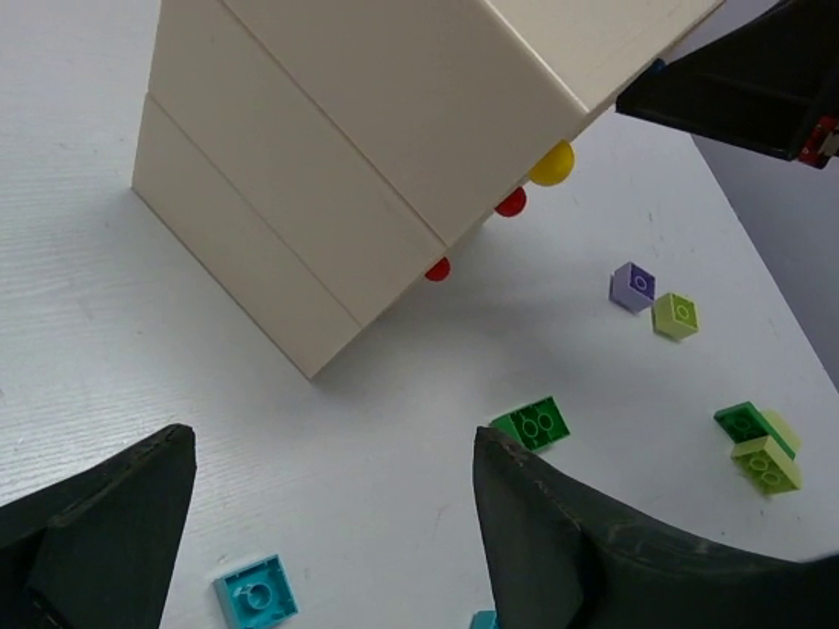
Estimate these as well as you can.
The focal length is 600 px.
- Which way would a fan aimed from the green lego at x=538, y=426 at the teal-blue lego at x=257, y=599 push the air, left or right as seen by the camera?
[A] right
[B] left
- [B]
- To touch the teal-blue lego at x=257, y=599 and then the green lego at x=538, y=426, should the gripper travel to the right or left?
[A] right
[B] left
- [A]
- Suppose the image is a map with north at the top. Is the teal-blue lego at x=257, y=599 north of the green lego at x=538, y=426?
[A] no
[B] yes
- [A]
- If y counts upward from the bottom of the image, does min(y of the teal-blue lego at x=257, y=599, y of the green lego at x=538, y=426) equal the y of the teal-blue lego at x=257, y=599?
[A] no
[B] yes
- [B]
